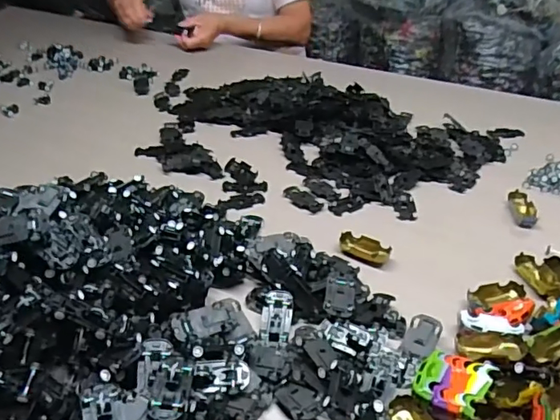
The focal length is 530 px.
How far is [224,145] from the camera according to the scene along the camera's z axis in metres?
0.876

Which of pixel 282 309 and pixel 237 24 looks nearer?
pixel 282 309

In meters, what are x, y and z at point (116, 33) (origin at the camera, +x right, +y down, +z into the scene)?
(-0.426, -0.461, 1.388)

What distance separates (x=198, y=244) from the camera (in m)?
0.604

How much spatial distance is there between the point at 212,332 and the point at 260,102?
558 mm

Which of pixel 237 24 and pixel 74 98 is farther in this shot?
pixel 237 24

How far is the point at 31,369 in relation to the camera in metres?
0.436

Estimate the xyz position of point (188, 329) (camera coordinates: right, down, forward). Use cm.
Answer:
(-8.9, 11.6, 51.7)

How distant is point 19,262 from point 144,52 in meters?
0.851

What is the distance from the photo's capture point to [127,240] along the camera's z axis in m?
0.590

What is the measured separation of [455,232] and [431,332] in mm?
203

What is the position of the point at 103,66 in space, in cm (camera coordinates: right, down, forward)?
(-38.9, -31.5, 117.0)

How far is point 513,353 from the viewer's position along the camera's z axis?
52.6 cm

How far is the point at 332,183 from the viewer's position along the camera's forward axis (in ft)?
2.566

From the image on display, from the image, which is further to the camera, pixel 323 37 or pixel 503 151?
pixel 323 37

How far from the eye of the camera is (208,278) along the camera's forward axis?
574 mm

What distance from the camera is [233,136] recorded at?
2.994ft

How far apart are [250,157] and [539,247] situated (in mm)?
428

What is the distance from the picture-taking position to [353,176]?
79.8cm

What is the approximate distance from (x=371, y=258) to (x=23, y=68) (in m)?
0.909

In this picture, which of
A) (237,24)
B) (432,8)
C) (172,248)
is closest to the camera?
(172,248)

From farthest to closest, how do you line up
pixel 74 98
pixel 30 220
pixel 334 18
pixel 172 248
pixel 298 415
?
pixel 334 18 > pixel 74 98 > pixel 172 248 > pixel 30 220 > pixel 298 415

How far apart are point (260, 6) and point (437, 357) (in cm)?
114.6
